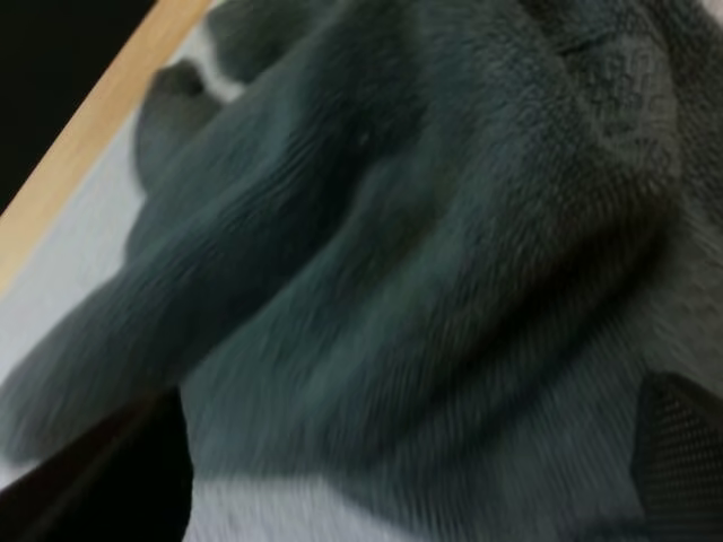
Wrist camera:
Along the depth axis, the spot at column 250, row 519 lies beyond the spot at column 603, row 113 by 111 mm.
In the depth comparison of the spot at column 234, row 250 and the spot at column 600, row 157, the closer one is the spot at column 600, row 157.
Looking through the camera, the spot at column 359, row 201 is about 176 mm away.
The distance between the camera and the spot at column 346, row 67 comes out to 174 mm.
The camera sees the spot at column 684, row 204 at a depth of 171 mm.
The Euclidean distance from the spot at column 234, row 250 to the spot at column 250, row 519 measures 138 mm.
